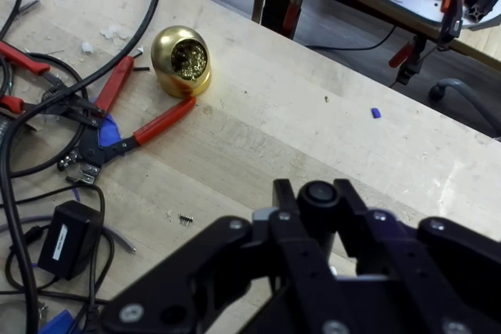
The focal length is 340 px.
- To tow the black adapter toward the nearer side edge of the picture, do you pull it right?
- no
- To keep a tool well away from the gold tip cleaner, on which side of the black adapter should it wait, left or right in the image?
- left
